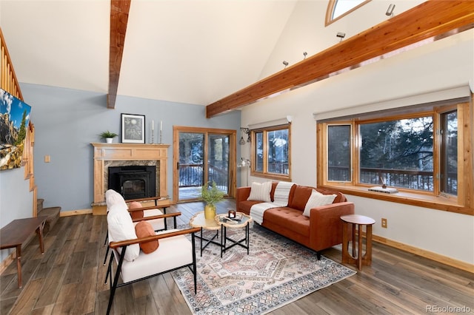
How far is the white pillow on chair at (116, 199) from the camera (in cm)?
280.4
